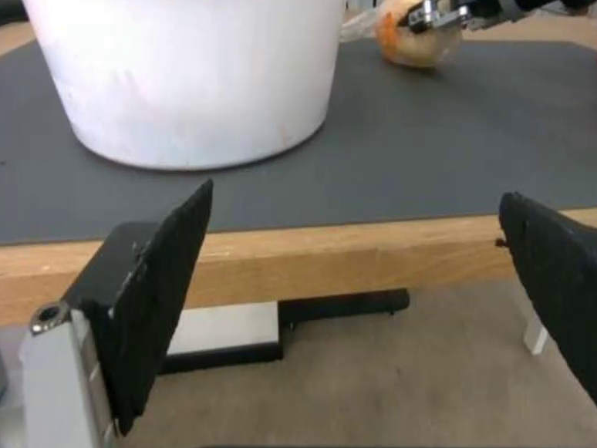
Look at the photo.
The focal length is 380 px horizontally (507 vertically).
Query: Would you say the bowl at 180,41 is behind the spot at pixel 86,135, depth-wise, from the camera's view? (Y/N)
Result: N
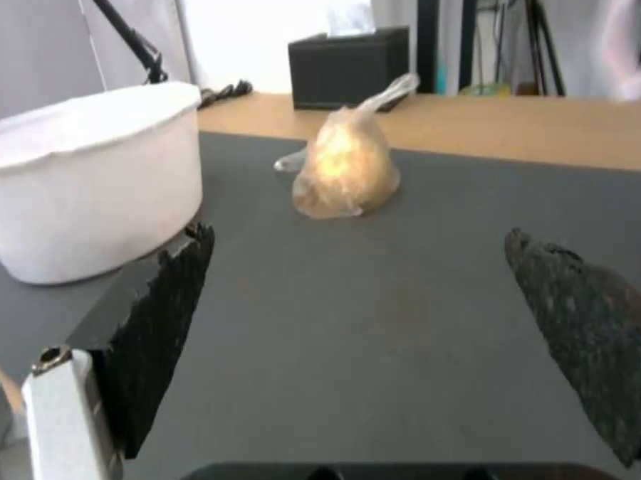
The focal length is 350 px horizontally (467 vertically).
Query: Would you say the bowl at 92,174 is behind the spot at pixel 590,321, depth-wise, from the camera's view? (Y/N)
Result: Y
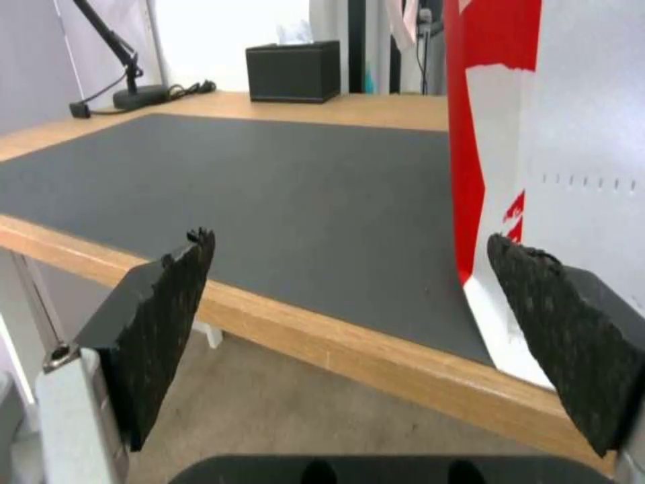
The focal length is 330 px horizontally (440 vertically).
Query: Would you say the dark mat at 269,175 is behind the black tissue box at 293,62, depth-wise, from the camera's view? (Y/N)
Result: N
